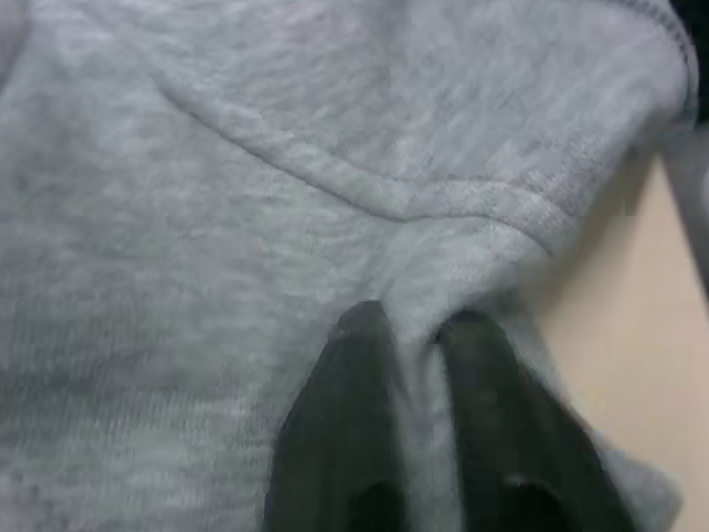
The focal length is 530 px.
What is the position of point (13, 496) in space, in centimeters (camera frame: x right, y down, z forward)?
(-4.4, 3.0, 6.6)

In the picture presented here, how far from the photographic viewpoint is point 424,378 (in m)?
0.086

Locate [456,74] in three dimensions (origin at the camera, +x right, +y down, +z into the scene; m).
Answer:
(0.022, -0.041, 0.114)

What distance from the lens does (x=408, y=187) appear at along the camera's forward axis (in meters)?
0.106

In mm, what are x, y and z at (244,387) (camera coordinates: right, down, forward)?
(-17, 19, 82)

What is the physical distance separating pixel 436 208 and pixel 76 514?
7.8cm

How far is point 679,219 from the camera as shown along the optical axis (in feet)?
0.379

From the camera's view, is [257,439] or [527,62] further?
[527,62]

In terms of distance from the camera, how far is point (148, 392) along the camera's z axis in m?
0.075

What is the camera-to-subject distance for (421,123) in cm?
11.0

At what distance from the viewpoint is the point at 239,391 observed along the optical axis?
8.1 cm

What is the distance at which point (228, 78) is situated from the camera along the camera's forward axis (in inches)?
4.14

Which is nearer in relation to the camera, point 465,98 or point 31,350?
point 31,350

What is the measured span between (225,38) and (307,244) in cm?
4.6

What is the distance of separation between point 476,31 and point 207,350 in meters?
0.089

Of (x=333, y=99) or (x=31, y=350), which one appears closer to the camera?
(x=31, y=350)

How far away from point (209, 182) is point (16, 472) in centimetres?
5.5

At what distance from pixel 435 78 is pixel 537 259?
0.044 meters

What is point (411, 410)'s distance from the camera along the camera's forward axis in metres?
0.082

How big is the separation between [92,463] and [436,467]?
0.049m

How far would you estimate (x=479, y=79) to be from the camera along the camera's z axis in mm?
113
